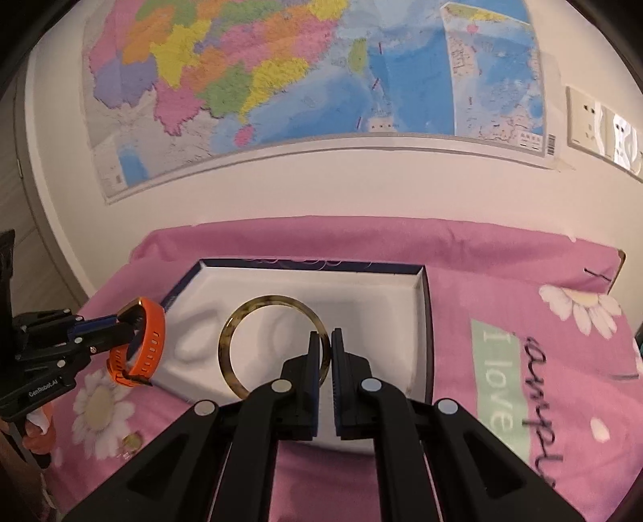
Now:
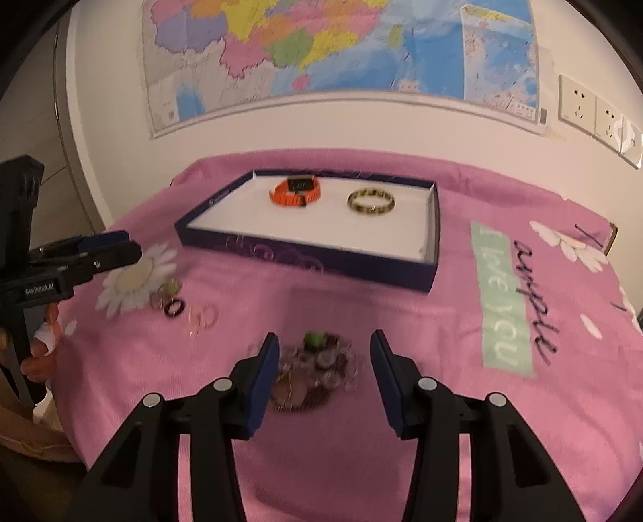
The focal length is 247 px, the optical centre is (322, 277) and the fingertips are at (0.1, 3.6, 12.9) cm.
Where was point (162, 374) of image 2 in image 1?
out of view
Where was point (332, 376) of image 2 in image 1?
out of view
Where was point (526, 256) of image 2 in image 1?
[538, 364]
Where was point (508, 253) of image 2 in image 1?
[517, 363]
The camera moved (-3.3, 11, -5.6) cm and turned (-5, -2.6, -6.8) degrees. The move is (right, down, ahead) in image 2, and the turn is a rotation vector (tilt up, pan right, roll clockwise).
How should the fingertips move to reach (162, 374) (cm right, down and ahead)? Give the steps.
In image 1: out of view, so can't triangulate
Depth by eye: about 15.1 cm
Right of the camera: about -12.4 cm
Down from the camera: about 7.5 cm
From the fingertips = (right, down, depth) - fingertips = (-12.4, 7.5, 15.1) - (0.1, 3.6, 12.9) = (-12.5, 3.9, 2.2) cm
Between the fingers? no
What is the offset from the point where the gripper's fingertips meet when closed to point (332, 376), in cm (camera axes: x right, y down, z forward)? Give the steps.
In image 1: out of view, so can't triangulate
Depth by eye: about 14.0 cm
Right of the camera: about 0.6 cm
Down from the camera: about 5.9 cm
From the fingertips = (right, down, depth) - fingertips = (0.6, 5.9, 14.0) - (0.1, 3.6, 12.9) = (0.5, 2.3, 1.1) cm
Between the fingers? no
